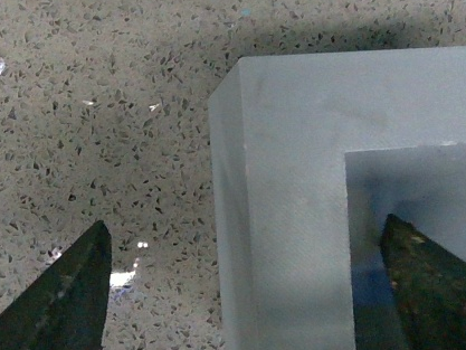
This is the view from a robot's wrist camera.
Question: What's the fingertip-to-target distance if the target is the square-recess gray cube at (279, 215)? Use a full sentence.
Answer: The separation between the fingertips and the square-recess gray cube at (279, 215) measures 0.7 inches.

